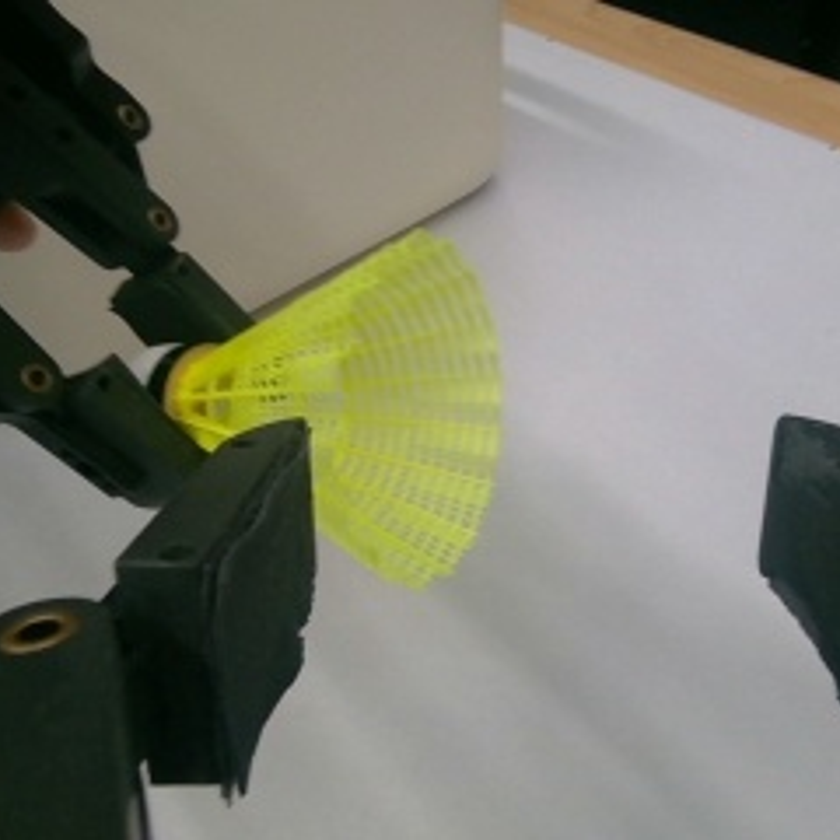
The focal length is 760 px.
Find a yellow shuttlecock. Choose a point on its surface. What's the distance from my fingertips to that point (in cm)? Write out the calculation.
Where the fingertips would meet: at (534, 478), depth: about 11.2 cm
Yellow shuttlecock: at (369, 358), depth: about 15.1 cm
Ahead = object depth - fingertip depth = 15.1 - 11.2 = 3.9 cm
Right of the fingertips: about -3.0 cm
Down from the fingertips: about -2.1 cm
Distance = sqrt(ahead^2 + right^2 + down^2) = sqrt(3.9^2 + (-3.0)^2 + (-2.1)^2) = 5.3 cm
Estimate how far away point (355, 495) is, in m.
0.150
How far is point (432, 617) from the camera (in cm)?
23.1
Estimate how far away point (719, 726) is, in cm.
20.5
